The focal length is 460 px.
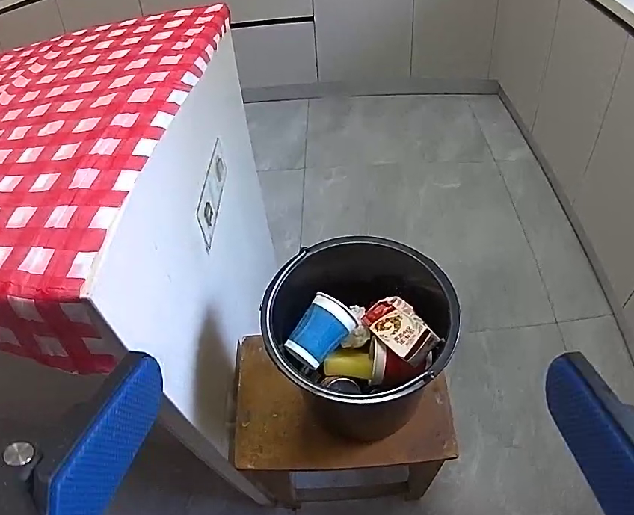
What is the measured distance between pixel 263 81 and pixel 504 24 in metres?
1.131

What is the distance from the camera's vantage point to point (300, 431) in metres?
0.692

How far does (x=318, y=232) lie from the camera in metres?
1.540

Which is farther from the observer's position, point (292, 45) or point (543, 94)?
point (292, 45)

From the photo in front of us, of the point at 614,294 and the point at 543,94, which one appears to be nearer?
the point at 614,294

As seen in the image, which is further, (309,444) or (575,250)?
(575,250)

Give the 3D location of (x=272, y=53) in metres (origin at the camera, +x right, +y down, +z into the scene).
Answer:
(-0.210, -0.901, 1.899)

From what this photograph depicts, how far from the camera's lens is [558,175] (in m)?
1.472

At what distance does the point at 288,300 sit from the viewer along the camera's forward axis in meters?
0.604

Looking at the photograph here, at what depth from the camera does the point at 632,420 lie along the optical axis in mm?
75

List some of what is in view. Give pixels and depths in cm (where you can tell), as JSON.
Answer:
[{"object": "carton", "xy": [401, 327], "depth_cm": 59.3}, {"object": "wooden stool", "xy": [274, 437], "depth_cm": 68.9}, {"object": "blue paper cup", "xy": [321, 330], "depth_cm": 57.9}, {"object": "black bucket", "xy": [360, 411]}]

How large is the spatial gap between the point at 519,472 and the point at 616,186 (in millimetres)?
828

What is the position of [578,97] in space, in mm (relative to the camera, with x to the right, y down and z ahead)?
(837, -507, 1242)

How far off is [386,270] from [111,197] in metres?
0.373

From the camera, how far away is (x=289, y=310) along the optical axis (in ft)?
1.992

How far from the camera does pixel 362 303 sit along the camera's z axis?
68.8 centimetres

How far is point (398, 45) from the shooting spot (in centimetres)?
185.6

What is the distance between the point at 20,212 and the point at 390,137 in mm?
1633
